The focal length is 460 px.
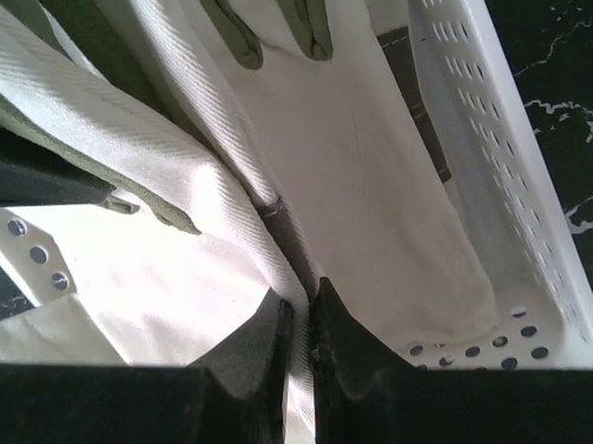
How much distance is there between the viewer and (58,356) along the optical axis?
198mm

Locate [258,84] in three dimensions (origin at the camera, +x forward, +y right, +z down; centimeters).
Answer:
(21.5, -1.7, -6.4)

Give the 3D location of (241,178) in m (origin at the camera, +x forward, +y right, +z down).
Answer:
(0.104, -0.012, -0.010)

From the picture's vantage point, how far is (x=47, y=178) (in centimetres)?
11.4

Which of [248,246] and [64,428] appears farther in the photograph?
[248,246]

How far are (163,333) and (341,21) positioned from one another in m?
0.14

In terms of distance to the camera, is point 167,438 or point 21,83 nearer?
point 167,438

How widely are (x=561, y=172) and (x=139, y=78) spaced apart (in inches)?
8.48

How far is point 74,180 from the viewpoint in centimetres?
11.9

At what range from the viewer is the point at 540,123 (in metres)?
0.22

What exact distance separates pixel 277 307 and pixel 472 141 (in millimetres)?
160

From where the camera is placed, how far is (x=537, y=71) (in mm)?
215

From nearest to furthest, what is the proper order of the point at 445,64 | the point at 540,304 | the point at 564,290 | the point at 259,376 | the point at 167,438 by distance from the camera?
1. the point at 167,438
2. the point at 259,376
3. the point at 564,290
4. the point at 445,64
5. the point at 540,304

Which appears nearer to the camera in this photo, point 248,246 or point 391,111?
point 248,246

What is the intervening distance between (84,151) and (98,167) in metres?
0.01

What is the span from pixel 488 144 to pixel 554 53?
2.36 inches

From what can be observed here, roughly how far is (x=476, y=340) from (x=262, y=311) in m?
0.17

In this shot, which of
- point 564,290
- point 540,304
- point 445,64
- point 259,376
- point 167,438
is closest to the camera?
point 167,438

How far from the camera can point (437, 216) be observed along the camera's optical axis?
216 millimetres

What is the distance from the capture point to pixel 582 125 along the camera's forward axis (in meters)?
0.22

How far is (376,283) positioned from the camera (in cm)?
24.9

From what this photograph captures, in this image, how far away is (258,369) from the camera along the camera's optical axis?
7.5 cm

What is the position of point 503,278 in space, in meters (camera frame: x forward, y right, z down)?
(0.251, 0.115, 0.031)
